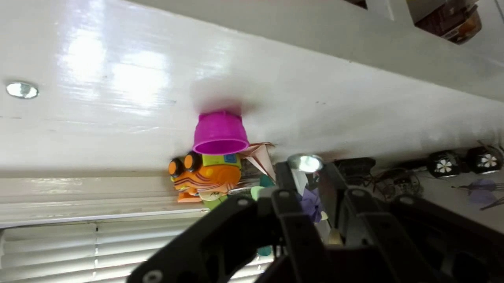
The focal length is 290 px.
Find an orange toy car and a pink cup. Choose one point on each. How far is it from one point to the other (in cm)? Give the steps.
Orange toy car: at (214, 177), depth ≈ 41.9 cm
Pink cup: at (220, 130), depth ≈ 28.0 cm
Gap in the image plane ≈ 6.7 cm
Depth gap = 41.9 − 28.0 = 13.9 cm
Total distance = √(gap in the image plane² + depth gap²) = √(6.7² + 13.9²) = 15.4 cm
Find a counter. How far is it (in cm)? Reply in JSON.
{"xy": [98, 130], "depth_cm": 31.0}
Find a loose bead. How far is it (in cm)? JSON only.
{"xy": [22, 90], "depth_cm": 21.3}
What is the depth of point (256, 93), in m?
0.264
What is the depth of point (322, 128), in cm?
38.8
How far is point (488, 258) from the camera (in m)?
0.092
